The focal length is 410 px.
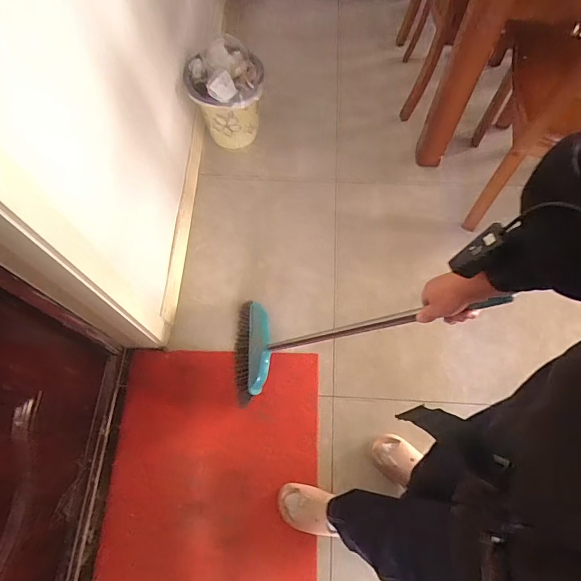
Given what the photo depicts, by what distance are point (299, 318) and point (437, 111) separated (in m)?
0.831

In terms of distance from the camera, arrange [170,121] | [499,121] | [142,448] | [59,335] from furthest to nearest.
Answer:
[499,121] > [170,121] > [142,448] > [59,335]

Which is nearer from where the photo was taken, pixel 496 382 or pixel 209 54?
pixel 496 382

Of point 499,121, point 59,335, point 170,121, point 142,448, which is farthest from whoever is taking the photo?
point 499,121

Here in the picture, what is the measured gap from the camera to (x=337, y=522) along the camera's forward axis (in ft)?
3.271

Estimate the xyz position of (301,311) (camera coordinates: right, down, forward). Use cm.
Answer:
(3.7, 6.8, 131.3)

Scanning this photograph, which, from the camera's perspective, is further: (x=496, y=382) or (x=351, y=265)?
(x=351, y=265)

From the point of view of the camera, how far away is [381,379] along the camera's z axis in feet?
3.963

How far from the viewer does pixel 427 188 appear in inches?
58.12

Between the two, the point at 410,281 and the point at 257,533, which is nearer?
the point at 257,533

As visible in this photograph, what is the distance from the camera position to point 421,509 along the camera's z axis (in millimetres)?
704

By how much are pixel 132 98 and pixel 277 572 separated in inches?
49.97

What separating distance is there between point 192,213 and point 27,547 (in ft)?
3.257

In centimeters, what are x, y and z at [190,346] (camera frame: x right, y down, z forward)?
(-30.5, 17.0, 125.7)

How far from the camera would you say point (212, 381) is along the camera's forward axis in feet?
3.975

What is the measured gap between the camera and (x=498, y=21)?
1009 millimetres

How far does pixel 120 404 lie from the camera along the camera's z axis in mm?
1194

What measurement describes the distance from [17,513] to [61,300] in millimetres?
471

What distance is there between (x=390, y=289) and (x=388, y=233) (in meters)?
0.214

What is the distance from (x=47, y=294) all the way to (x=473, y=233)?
1.236 meters

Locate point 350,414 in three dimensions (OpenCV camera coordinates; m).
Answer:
(0.170, 0.352, 1.171)

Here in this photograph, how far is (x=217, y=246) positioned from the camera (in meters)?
1.385

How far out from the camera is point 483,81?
5.303 ft
